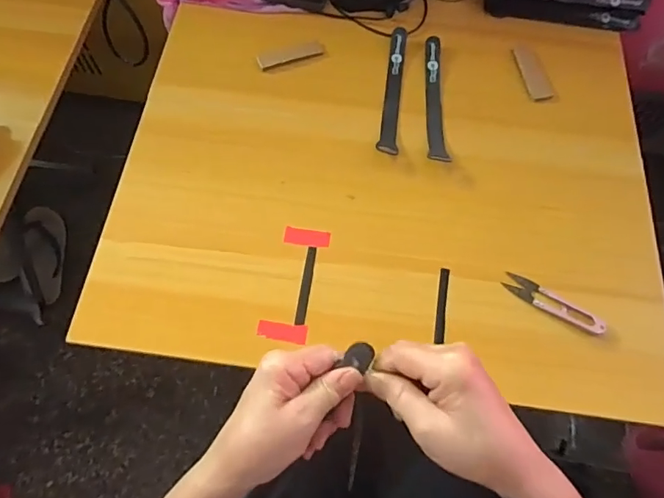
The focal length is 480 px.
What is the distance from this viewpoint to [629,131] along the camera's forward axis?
0.57 meters

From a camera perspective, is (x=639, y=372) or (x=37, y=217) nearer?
(x=639, y=372)

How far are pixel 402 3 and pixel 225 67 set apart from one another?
0.26 metres

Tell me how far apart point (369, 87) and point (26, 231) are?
88.0 cm

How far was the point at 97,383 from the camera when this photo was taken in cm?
99.9

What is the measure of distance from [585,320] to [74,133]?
1.13 m

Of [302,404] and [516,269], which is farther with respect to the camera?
[516,269]

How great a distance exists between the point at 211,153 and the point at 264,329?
0.21 metres

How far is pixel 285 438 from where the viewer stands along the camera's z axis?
0.32 m

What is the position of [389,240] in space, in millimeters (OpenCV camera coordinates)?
(62, -10, 523)

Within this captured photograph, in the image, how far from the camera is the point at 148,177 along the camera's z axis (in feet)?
1.70

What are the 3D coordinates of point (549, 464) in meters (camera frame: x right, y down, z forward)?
(0.143, 0.142, 0.327)

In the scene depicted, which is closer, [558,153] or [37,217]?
[558,153]

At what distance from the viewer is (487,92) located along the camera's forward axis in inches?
23.45

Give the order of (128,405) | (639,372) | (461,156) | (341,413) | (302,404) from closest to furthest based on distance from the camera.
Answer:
(302,404)
(341,413)
(639,372)
(461,156)
(128,405)

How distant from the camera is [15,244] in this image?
1027mm

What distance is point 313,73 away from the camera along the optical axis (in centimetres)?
59.0

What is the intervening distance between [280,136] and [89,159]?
0.81m

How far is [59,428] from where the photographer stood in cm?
96.4

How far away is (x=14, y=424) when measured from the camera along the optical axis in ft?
3.14

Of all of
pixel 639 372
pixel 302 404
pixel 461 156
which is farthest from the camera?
pixel 461 156

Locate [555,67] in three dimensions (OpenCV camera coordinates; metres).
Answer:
(0.289, -0.236, 0.620)

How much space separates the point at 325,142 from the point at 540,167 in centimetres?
25.1
